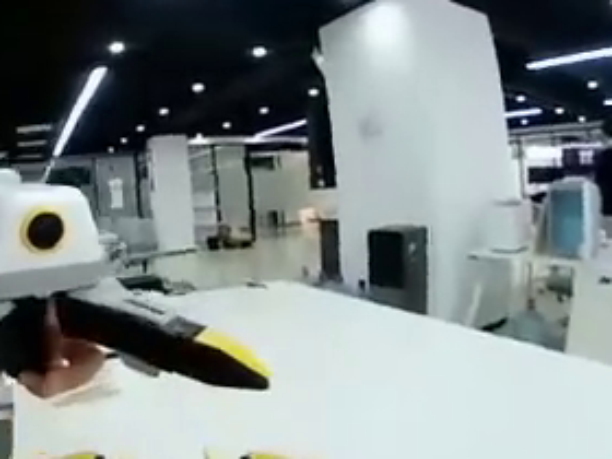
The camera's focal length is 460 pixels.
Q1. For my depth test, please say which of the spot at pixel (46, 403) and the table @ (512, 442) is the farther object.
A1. The spot at pixel (46, 403), I'd say.

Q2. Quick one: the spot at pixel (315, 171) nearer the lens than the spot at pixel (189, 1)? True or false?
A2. false

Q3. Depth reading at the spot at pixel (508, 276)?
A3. 327 cm or so.

